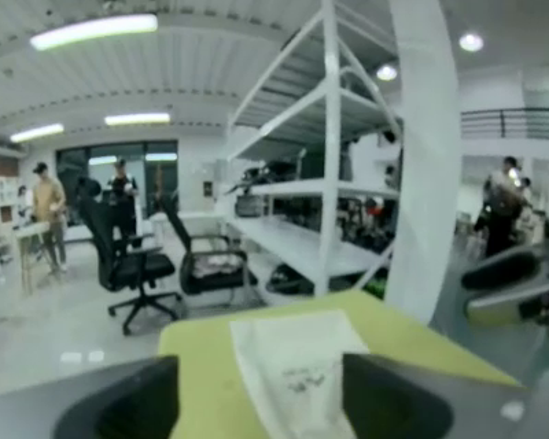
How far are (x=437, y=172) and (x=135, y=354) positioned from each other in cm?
199.0

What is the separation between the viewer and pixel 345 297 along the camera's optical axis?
595mm

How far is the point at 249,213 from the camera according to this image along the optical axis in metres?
5.663

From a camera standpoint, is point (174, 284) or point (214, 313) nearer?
point (214, 313)

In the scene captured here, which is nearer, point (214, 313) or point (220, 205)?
point (214, 313)

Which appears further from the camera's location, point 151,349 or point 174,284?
point 174,284

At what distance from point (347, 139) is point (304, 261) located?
1.002m

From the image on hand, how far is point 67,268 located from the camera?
233.2 cm

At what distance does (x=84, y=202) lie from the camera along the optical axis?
3.525 ft

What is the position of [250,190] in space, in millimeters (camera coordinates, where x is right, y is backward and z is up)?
(-199, -1738, 251)

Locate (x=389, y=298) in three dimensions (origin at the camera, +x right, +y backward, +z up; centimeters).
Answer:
(65.7, -103.4, -42.4)

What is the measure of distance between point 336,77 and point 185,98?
11.967ft

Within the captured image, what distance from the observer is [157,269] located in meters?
1.304

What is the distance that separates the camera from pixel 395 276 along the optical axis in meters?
1.011

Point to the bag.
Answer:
[301,377]

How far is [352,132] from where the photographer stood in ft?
4.685

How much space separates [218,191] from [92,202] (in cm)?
403.8

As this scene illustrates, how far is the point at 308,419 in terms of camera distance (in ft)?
0.650
